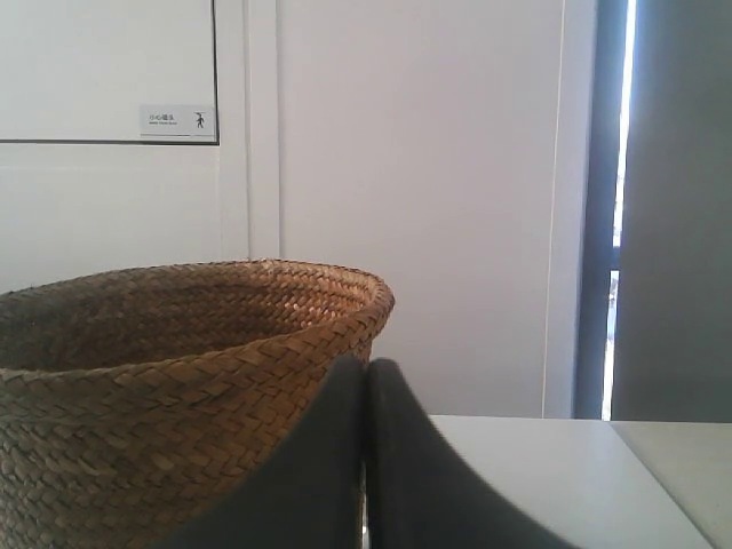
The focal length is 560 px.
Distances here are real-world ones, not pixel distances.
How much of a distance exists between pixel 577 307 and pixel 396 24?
0.56 metres

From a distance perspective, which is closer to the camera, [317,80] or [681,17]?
[681,17]

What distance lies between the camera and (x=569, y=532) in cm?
48.9

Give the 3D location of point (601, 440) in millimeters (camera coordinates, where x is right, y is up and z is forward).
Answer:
(272, -219, 654)

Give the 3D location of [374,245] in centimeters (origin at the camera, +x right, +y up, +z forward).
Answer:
(1.8, 0.9, 99.5)

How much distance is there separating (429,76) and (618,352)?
1.833ft

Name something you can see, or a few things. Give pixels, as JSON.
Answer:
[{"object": "dark window strip", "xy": [676, 207]}]

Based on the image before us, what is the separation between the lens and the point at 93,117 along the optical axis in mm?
1030

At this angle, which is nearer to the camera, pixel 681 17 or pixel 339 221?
pixel 681 17

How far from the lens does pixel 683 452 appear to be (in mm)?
623

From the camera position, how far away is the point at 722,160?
83.1 centimetres

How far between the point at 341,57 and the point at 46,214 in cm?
62.5

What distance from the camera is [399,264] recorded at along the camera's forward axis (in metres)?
0.99

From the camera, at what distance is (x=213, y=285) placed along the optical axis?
18.22 inches

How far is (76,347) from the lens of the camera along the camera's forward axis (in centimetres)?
40.7

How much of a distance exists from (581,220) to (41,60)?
0.99m

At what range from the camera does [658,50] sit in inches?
32.66

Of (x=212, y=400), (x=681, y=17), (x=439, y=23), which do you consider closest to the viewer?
(x=212, y=400)
